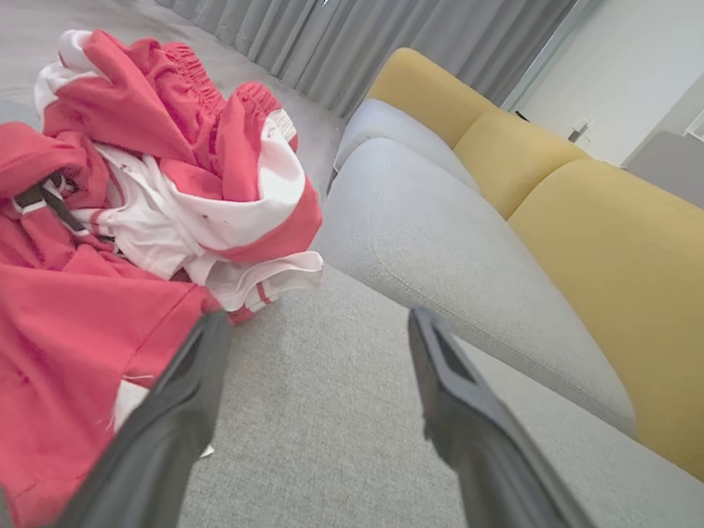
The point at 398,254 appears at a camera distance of 2ft.
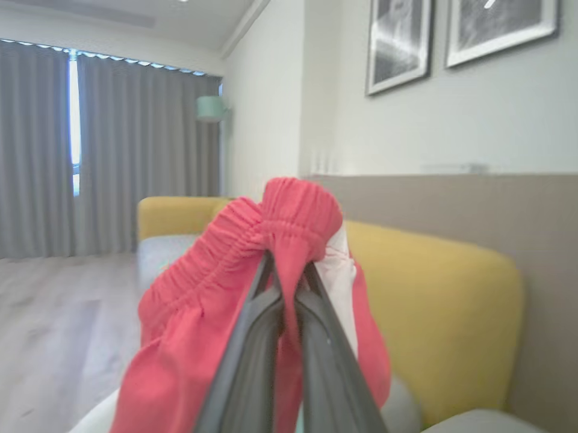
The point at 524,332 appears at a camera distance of 3ft.
